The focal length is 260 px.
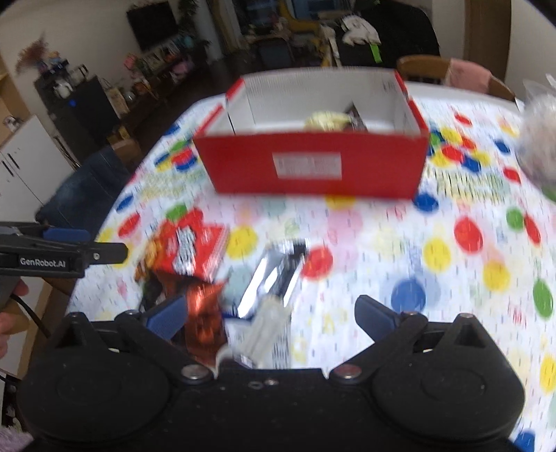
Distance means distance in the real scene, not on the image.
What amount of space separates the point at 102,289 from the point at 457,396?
0.414 metres

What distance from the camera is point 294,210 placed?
334 mm

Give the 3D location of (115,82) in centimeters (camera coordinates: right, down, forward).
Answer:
(-181.3, -178.3, 219.1)

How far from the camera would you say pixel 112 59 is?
204.2cm

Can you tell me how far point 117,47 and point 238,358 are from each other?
11.642 ft

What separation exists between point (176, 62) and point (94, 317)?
3.843 metres

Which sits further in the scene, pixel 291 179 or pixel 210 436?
pixel 291 179

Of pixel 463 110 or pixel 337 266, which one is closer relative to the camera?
pixel 337 266

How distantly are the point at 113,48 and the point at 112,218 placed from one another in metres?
3.135

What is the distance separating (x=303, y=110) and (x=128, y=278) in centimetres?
41.4

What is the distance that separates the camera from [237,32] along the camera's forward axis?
361.6cm

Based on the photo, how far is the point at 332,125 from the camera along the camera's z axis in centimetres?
37.1

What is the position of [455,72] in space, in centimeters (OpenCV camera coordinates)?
(61.3, -55.1, 57.1)

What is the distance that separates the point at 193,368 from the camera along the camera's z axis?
0.188ft

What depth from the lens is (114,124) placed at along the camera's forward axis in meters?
1.950

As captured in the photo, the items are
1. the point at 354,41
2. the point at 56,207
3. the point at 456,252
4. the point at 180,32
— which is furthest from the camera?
the point at 180,32

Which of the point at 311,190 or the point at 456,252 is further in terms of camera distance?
the point at 311,190

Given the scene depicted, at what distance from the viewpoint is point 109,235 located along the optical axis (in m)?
0.392

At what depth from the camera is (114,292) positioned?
316 millimetres

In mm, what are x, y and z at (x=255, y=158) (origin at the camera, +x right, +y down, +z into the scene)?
(-21, -95, 305)

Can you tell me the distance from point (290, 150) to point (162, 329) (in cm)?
23.9

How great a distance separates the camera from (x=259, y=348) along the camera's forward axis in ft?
0.681

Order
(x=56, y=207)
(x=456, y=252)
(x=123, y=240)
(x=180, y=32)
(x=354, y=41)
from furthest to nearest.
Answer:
(x=180, y=32) → (x=354, y=41) → (x=56, y=207) → (x=123, y=240) → (x=456, y=252)
